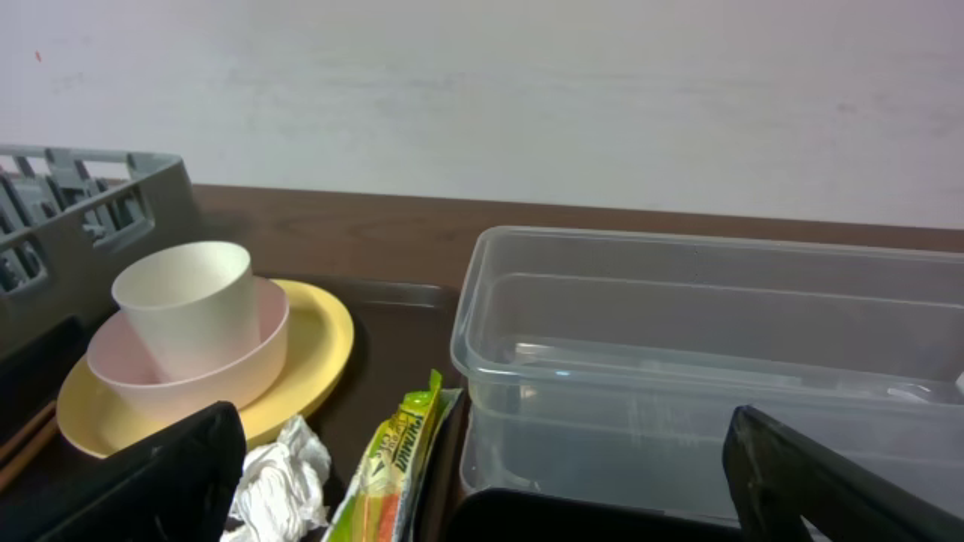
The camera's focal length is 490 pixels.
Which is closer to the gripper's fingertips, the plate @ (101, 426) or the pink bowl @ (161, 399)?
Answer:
The pink bowl.
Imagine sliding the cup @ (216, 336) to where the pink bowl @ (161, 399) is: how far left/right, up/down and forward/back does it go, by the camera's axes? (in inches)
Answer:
1.3 inches left, 1.5 inches down, 0.0 inches forward.
